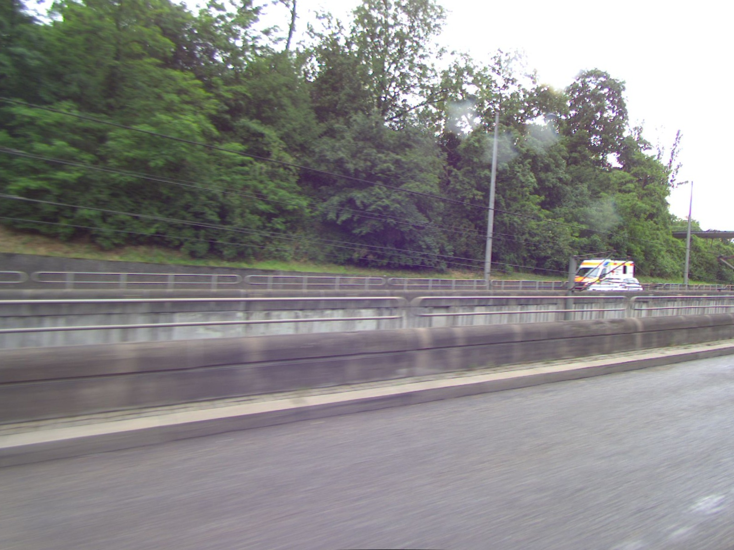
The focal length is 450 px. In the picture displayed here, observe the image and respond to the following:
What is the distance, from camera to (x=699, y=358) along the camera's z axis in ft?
27.8

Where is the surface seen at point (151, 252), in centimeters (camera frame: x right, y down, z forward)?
(-990, -99, 2151)

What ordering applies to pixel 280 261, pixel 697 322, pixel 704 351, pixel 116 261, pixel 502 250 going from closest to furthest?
pixel 704 351
pixel 697 322
pixel 116 261
pixel 280 261
pixel 502 250

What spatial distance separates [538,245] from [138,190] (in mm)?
27842

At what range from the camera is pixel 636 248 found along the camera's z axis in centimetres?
4367

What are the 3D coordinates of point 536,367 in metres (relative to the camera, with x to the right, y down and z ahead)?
(2.54, 1.33, 6.59)

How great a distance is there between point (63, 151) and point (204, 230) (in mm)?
6390

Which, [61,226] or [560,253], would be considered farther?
[560,253]

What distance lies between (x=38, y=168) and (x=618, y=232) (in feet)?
143

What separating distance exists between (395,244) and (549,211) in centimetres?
1647

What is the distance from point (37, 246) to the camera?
63.3 ft

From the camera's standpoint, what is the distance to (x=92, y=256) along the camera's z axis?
19.2 meters

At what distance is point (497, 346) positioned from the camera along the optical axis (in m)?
6.73

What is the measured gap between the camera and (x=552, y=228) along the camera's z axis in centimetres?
3582

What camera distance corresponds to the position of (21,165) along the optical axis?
18992 mm

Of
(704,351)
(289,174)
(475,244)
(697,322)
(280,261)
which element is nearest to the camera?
(704,351)

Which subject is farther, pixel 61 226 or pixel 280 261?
pixel 280 261

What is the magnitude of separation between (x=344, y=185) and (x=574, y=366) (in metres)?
21.6

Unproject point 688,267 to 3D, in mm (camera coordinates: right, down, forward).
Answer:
(39703, -830, 53533)

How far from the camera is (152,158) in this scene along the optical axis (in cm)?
2057

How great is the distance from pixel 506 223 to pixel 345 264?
12.9 metres

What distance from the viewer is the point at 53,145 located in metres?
18.8

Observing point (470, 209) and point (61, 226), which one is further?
point (470, 209)
